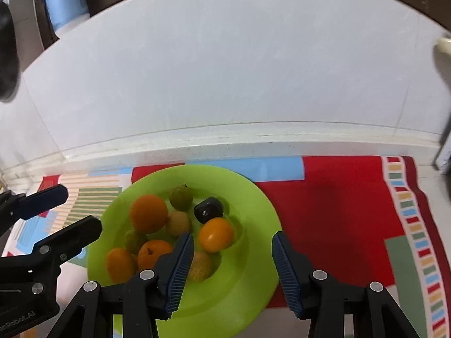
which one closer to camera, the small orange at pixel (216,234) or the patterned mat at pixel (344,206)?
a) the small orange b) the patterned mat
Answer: a) the small orange
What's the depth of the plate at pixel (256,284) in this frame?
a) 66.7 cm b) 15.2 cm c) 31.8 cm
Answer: b) 15.2 cm
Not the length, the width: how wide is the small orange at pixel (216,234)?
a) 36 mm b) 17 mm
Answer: a) 36 mm
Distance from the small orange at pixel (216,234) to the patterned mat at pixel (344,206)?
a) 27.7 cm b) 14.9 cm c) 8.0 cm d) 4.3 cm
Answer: b) 14.9 cm
